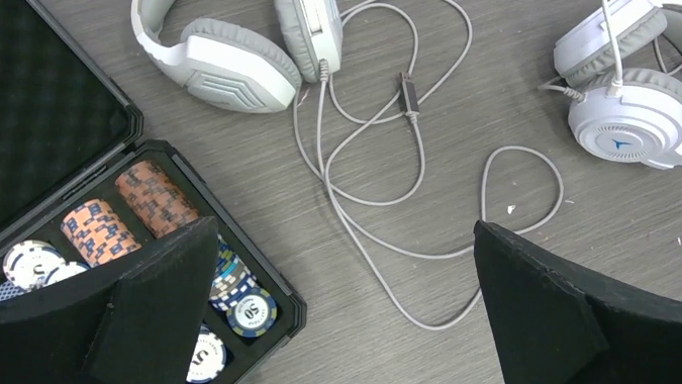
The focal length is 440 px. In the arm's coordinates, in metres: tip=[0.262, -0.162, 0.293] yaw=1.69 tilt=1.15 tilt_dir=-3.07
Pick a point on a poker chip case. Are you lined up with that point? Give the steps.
Poker chip case: at (35, 137)
Going straight down, the gripper lands at: (321, 273)
Gap right in the picture ≈ -0.237 m
Gap up in the picture ≈ 0.102 m
Picture right, in the arm's axes = (cos(yaw), sin(yaw)) = (cos(1.69), sin(1.69)) = (-0.119, 0.993)
Picture up, in the arm's axes = (-sin(yaw), cos(yaw)) = (-0.993, -0.119)
Move = gap right × picture right + gap up × picture up = -0.237 × (-0.119, 0.993) + 0.102 × (-0.993, -0.119) = (-0.073, -0.247) m
Goal = tip + move = (0.262, -0.162) + (-0.073, -0.247) = (0.189, -0.409) m
Length of the move = √((-0.073)² + (-0.247)²) = 0.258 m
Lined up (within 0.02 m)? 0.258 ≥ 0.02, so no
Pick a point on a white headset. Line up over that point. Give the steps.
White headset: at (234, 70)
Going straight down, the gripper lands at: (321, 273)
Gap right in the picture ≈ -0.075 m
Gap up in the picture ≈ 0.154 m
Picture right, in the arm's axes = (cos(yaw), sin(yaw)) = (cos(1.69), sin(1.69)) = (-0.119, 0.993)
Picture up, in the arm's axes = (-sin(yaw), cos(yaw)) = (-0.993, -0.119)
Move = gap right × picture right + gap up × picture up = -0.075 × (-0.119, 0.993) + 0.154 × (-0.993, -0.119) = (-0.144, -0.093) m
Goal = tip + move = (0.262, -0.162) + (-0.144, -0.093) = (0.118, -0.255) m
Length of the move = √((-0.144)² + (-0.093)²) = 0.171 m
Lined up before moving (within 0.02 m)? 0.171 ≥ 0.02, so no
